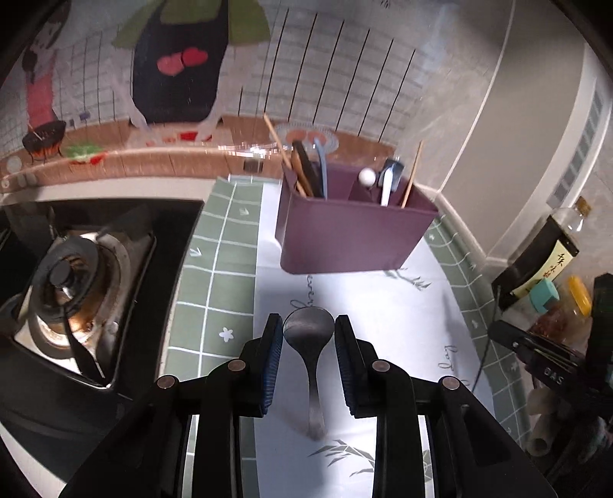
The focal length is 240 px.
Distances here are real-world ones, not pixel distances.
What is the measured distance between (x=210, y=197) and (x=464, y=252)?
1.452ft

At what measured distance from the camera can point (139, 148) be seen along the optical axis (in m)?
0.314

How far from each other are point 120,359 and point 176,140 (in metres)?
0.347

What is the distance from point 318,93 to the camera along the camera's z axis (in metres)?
0.300

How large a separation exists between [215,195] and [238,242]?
0.108 meters

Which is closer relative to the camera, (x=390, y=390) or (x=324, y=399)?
(x=390, y=390)

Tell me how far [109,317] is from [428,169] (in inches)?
22.38

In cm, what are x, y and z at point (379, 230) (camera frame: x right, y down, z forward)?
(8.0, -3.2, 25.3)

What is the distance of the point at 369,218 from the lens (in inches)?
9.27

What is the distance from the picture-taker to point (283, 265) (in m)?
0.275

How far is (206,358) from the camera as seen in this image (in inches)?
7.34

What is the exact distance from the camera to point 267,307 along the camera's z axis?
0.796 ft

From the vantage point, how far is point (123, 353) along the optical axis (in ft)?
0.523

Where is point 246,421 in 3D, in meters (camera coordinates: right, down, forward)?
(-0.051, 0.137, 0.160)

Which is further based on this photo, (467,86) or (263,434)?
(467,86)

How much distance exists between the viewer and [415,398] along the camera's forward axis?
0.202 feet

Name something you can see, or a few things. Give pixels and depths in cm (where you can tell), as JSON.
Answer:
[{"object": "dark metal spoon", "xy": [308, 337], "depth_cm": 12.8}, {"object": "purple utensil caddy", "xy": [354, 226], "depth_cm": 24.0}, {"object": "gas stove", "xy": [69, 291]}]
